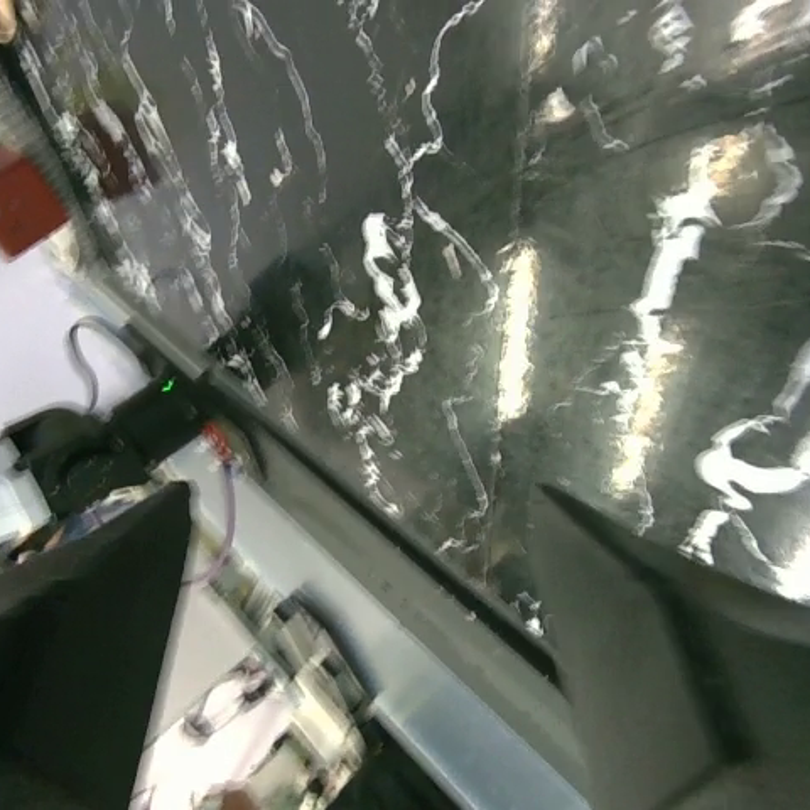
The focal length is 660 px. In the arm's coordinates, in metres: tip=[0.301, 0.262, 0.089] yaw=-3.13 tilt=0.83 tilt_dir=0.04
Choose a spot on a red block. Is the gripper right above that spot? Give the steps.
Red block: at (0, 186)
Going straight down, the gripper lands at: (573, 329)
Offset right in the picture ~ -0.420 m
Offset up in the picture ~ -0.128 m (measured parallel to the ground, though from here the point appears above the landing spot)
Picture right, in the arm's axes = (cos(yaw), sin(yaw)) = (cos(-3.13), sin(-3.13)) = (-1.000, -0.012)
Picture up, in the arm's axes = (-sin(yaw), cos(yaw)) = (0.012, -1.000)
Move = offset right * picture right + offset up * picture up = -0.420 * (-1.000, -0.012) + (-0.128) * (0.012, -1.000) = (0.418, 0.133) m
Goal = tip + move = (0.301, 0.262) + (0.418, 0.133) = (0.719, 0.395) m
Distance to move = sqrt(0.418**2 + 0.133**2) = 0.439 m
Lined up (within 0.02 m)? 0.439 >= 0.02, so no
